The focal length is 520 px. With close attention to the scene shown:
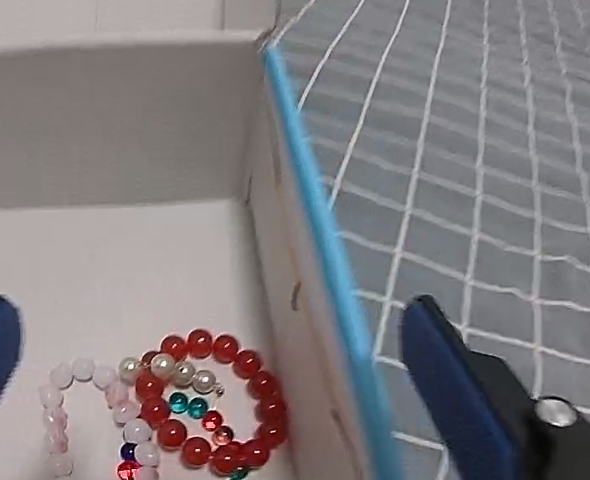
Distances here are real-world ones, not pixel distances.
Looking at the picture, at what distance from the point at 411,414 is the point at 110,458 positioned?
0.489 ft

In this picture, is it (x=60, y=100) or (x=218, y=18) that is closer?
(x=60, y=100)

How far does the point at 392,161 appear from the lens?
1.204 ft

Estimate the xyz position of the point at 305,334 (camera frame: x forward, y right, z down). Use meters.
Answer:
(0.202, 0.005, 0.037)

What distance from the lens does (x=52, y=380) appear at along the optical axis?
233 mm

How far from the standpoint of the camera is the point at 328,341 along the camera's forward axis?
171 mm

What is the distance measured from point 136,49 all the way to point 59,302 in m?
0.143

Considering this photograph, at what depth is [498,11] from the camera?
0.568m

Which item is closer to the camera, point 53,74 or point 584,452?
point 584,452

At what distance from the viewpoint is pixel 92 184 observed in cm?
28.8

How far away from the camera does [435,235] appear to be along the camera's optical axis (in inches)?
12.86

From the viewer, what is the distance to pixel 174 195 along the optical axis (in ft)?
1.014

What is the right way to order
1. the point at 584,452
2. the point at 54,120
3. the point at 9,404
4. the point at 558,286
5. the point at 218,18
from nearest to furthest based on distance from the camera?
the point at 584,452
the point at 9,404
the point at 54,120
the point at 558,286
the point at 218,18

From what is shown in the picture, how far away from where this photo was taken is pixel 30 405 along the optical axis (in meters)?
0.225

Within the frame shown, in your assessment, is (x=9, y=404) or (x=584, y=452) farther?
(x=9, y=404)

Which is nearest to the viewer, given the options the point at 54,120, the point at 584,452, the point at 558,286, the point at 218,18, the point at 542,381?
the point at 584,452

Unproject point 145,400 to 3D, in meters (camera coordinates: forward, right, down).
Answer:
(0.229, -0.068, 0.077)

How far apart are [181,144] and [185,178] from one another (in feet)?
0.088

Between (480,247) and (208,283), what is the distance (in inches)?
6.94

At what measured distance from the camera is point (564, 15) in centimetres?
59.2

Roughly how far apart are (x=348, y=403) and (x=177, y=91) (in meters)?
0.175

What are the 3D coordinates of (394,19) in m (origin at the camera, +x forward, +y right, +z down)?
(0.519, 0.115, -0.234)

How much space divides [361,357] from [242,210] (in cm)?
18.5
